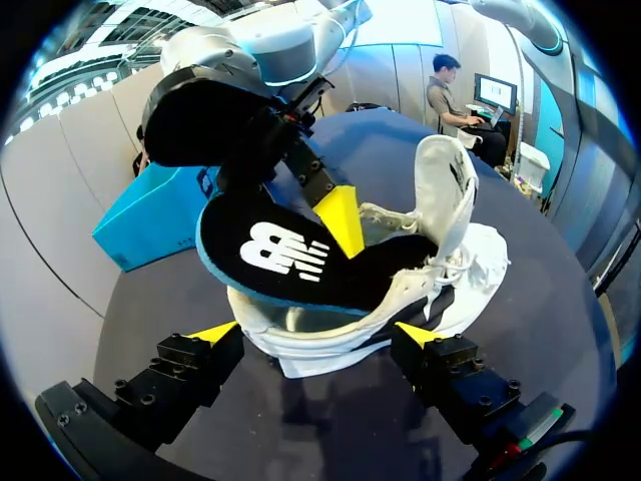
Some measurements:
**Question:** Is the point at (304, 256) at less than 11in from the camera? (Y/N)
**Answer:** Y

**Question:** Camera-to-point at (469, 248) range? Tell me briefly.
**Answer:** 5.6in or so.

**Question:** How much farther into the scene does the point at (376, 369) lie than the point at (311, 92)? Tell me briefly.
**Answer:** About 2.7in further away.

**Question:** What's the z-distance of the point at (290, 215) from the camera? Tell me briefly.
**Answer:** The depth is 5.2in.

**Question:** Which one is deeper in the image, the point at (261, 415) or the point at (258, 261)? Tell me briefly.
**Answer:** The point at (261, 415) is the farther one.

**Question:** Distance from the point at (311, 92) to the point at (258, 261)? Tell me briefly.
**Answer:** The distance is about 4.1in.

